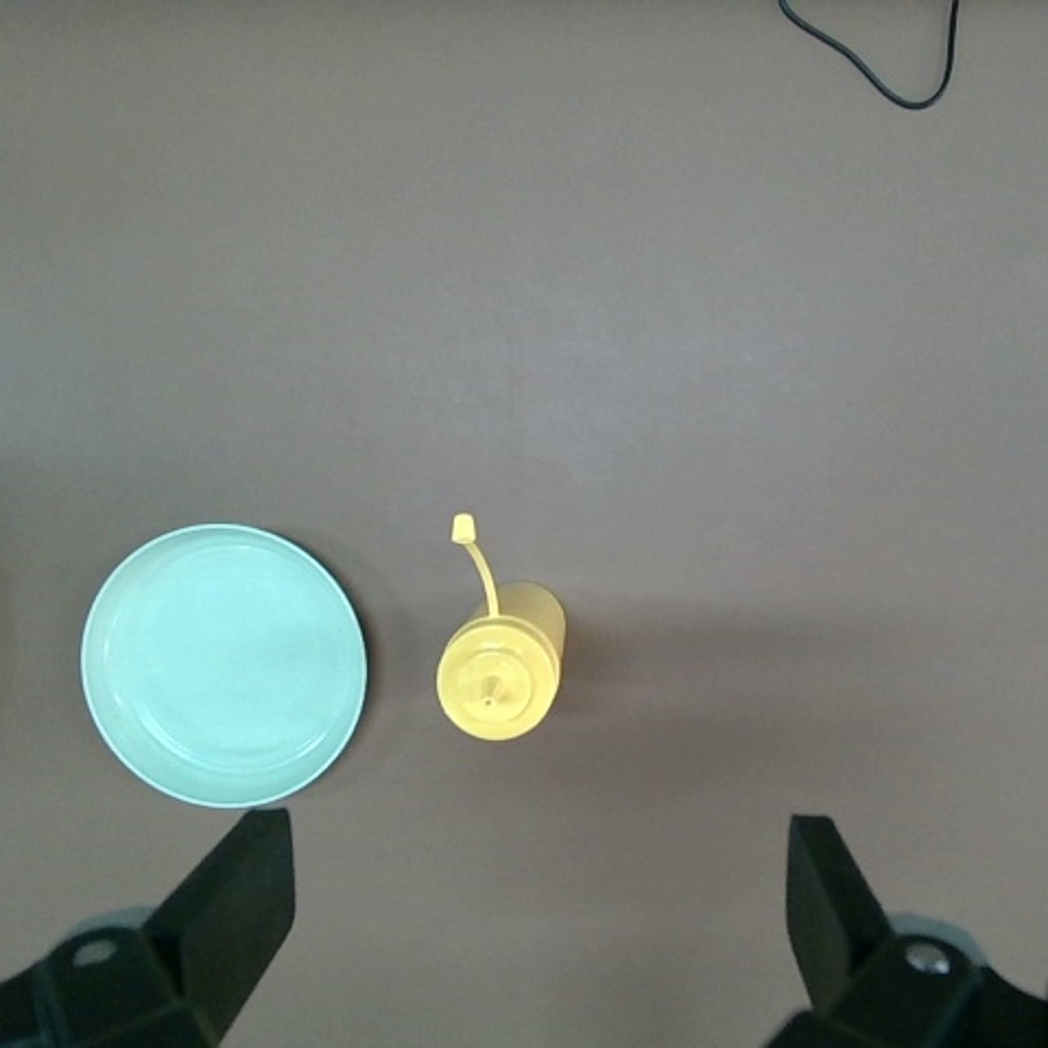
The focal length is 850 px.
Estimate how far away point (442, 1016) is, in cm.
61.8
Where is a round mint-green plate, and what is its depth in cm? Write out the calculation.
Pixel: (221, 638)
Opposite edges: (84, 665), (365, 665)
Span in the image = 365 - 84 = 281 px
Real span ≈ 19.5 cm
Depth = focal length · real span / span in the image = 850 · 19.5 / 281 = 59.0 cm
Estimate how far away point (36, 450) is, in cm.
59.6
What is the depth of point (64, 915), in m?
0.618
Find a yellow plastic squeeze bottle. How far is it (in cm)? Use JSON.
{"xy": [498, 667], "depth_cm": 42.4}
